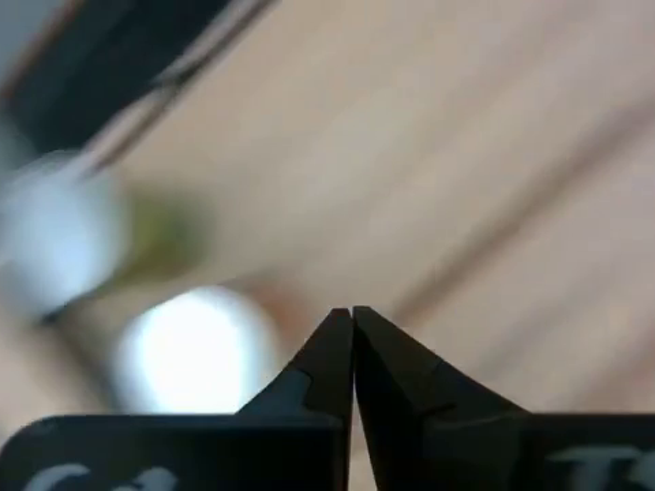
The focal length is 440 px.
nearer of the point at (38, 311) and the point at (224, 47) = point at (224, 47)
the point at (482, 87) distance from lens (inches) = 10.6
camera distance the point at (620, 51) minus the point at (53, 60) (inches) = -2.7
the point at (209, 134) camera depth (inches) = 11.4
